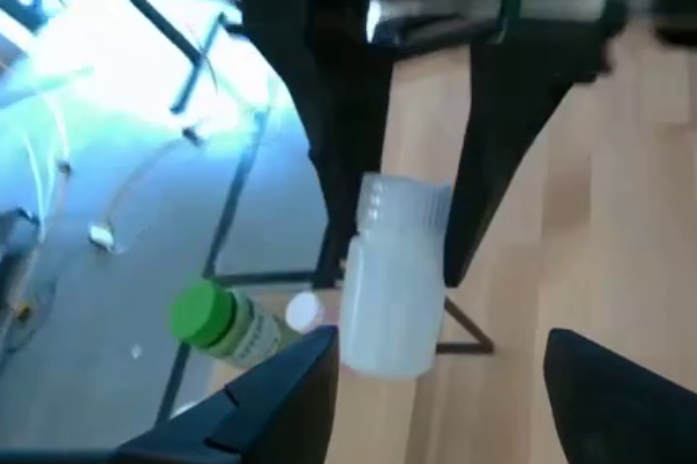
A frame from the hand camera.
**Question:** How far does the hand need to go straight ahead to be even with the translucent white bottle? Report lengths in centimeters.
**Answer:** 5.0 cm

**Question:** left or right of the jaws: the translucent white bottle
**Answer:** left

